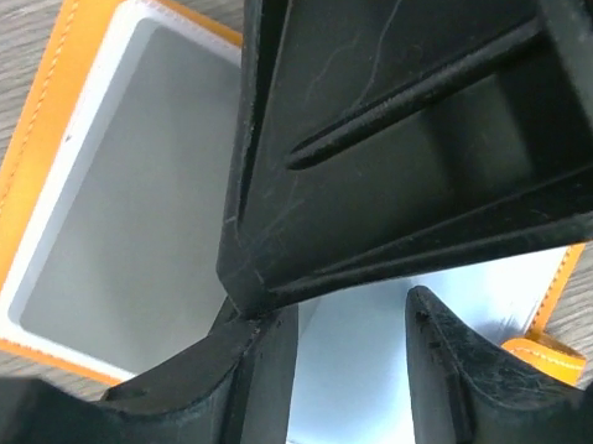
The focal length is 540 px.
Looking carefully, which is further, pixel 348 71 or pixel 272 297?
pixel 272 297

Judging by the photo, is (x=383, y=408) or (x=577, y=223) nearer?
(x=577, y=223)

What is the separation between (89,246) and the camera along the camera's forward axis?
6.03 inches

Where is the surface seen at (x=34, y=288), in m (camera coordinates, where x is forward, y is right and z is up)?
(0.153, -0.071, -0.018)

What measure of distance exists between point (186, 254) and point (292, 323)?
3.9 centimetres

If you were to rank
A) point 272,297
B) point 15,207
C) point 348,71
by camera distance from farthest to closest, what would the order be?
1. point 15,207
2. point 272,297
3. point 348,71

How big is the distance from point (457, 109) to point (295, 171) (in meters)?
0.032

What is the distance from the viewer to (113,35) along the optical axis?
5.74 inches

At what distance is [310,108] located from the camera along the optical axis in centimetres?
8.5

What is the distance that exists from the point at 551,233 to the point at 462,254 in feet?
0.045

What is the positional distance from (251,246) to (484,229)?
49 mm

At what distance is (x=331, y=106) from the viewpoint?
0.271 feet

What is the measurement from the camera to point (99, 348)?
157 mm

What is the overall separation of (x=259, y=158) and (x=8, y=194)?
88 millimetres

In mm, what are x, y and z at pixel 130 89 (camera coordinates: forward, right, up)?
(149, -43, 35)

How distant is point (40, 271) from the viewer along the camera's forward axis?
6.03 inches

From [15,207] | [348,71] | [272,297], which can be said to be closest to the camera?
[348,71]

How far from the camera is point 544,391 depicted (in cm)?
7.0

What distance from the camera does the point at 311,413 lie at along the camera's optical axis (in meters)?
0.161

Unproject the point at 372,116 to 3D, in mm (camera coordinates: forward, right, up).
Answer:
(77, 11, 15)

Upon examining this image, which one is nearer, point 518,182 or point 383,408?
point 518,182

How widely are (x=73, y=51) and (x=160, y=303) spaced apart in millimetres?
71

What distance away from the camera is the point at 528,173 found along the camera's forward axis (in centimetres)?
6.5
